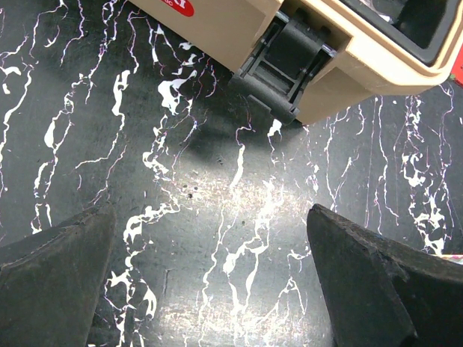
how far left-right is the tan toolbox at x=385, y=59 relative to the hand
Answer in cm. Return JSON. Count left as positive. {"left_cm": -11.3}
Estimate how much forward motion is left before the fingertips draw even with the tan toolbox. Answer in cm. Return JSON. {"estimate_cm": 10.7}
left/right distance from the fingertips to the red label
Answer in cm. Return JSON. Use signs: + is left. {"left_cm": 2.5}
